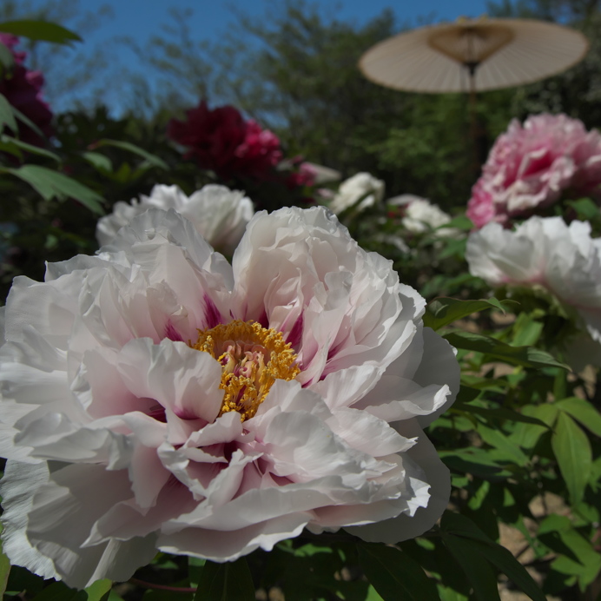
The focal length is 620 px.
Query: Estimate the distance between the camera and the green leaf at (502, 350).
Result: 37.9 cm
Query: Need depth of the dark red peony flower at (227, 142) from the camera.
Result: 78.2 cm
Query: What's the camera-distance offset of the magenta peony flower at (539, 168) beyond the large white peony flower at (570, 280)?
Result: 21.3 cm
Query: How far away from the viewer does the spot at (251, 439) sit?
Result: 29.3 cm
